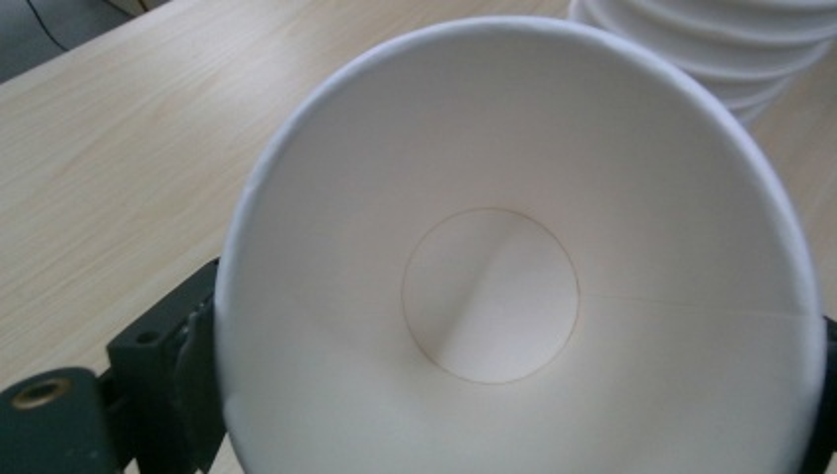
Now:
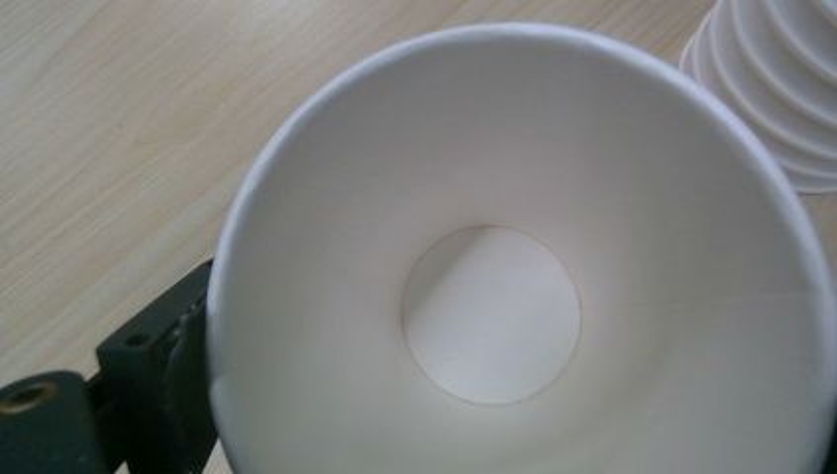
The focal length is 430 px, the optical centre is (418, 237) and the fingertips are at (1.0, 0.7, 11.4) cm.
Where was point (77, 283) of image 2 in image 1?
[77, 320]
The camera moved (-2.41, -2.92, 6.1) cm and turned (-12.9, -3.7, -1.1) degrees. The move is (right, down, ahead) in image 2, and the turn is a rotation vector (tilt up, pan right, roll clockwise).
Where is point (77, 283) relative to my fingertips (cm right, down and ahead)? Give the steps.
Match in image 1: (77, 320)
Lens distortion: small
Without the rotation = (77, 320) rotated by (12.9, 3.7, 1.1) degrees = (124, 215)
Shift in y = 215 - 283 = -68 px
Pixels from centre = 215 - 237 = -22 px
Depth = (focal length × move down - pixels from centre × move ahead) / shift = (430 × (-2.92) - (-22) × 6.1) / (-68) = (-1255.6 - (-134.2)) / (-68) = -1121.4 / (-68) = 16.5 cm
Right of the camera = (x - centre x) × depth / focal length = (77 - 418) × 16.5 / 430 = -13.1 cm
Down from the camera = (y - centre y) × depth / focal length = (283 - 237) × 16.5 / 430 = 1.8 cm
From the fingertips = (right, down, depth) - fingertips = (-13.1, 1.8, 16.5) - (1.0, 0.7, 11.4) = (-14.1, 1.1, 5.1) cm
Between the fingers? no
